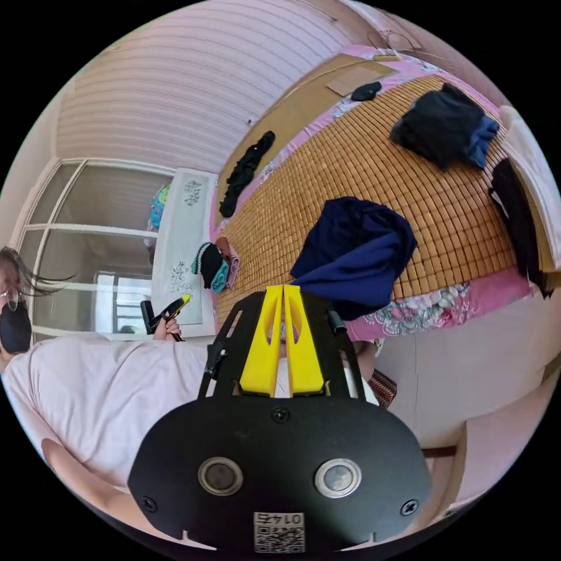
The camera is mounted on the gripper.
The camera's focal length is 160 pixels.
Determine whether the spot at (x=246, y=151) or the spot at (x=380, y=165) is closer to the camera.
the spot at (x=380, y=165)
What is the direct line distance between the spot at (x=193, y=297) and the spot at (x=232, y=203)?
34.9 inches
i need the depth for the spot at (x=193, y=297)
53.5 inches
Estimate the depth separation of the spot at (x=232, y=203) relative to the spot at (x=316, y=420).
46.9 inches
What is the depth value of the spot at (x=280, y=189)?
31.2 inches
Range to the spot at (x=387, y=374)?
29.9 inches
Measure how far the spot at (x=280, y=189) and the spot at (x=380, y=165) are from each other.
20.9 inches
